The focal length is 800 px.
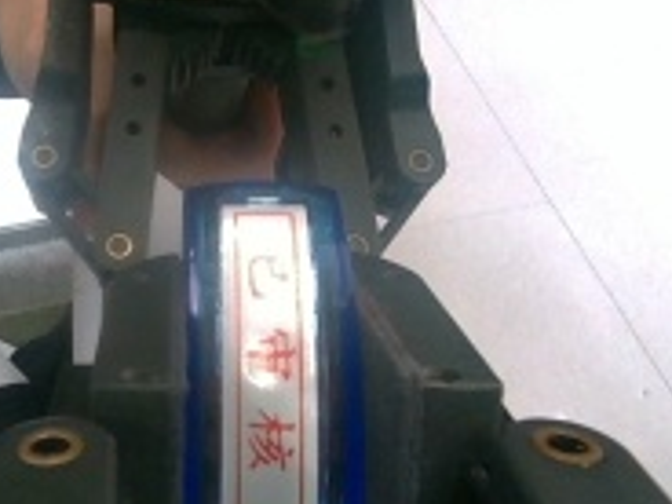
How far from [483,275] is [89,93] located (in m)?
0.193

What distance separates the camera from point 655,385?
28.0 centimetres

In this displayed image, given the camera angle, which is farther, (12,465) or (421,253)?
(421,253)

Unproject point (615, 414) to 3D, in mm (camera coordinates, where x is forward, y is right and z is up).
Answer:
(273, 88, -52)

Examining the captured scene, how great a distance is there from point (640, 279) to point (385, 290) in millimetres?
239

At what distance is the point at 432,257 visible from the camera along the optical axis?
32.3cm

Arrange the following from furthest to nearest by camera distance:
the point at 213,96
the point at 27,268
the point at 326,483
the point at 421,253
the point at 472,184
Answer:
the point at 27,268 → the point at 472,184 → the point at 421,253 → the point at 213,96 → the point at 326,483

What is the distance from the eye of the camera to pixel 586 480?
0.072 metres

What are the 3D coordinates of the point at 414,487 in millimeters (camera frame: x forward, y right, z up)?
(79, 7, -23)

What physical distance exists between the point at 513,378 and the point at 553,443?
0.210 metres

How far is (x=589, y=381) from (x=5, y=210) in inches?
49.94

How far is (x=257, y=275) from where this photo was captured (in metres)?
0.090

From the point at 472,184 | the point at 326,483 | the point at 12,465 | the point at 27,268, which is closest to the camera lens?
the point at 12,465

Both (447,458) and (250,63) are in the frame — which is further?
(250,63)

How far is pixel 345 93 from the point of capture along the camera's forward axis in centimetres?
16.9

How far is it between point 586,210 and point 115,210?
236 millimetres

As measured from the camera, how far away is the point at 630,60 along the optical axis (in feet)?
1.345

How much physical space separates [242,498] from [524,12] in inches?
15.96

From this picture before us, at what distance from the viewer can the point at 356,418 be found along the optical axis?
0.089 m

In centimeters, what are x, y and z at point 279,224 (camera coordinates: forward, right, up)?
(9.3, -0.7, 0.3)

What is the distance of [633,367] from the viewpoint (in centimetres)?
28.6

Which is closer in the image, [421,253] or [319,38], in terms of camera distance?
[319,38]

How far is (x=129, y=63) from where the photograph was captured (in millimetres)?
165
